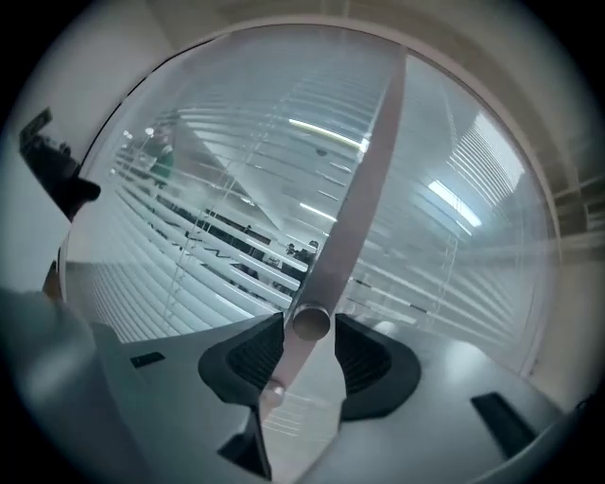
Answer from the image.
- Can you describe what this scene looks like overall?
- A wide, round fisheye view shows a gripper in front of a glazed area with horizontal slats. A pale strip runs diagonally across the middle, with a round metallic piece near the gripper. An indoor space with bright ceiling lights can be seen through the slats.
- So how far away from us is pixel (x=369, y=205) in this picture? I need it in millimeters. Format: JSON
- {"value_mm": 128}
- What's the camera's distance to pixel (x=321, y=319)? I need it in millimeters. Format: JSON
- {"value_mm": 106}
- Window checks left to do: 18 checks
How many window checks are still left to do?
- 18 checks
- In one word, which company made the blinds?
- Unknown
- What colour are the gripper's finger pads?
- Black
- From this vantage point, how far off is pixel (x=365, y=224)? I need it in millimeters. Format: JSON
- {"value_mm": 132}
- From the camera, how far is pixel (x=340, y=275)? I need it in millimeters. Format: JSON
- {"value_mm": 131}
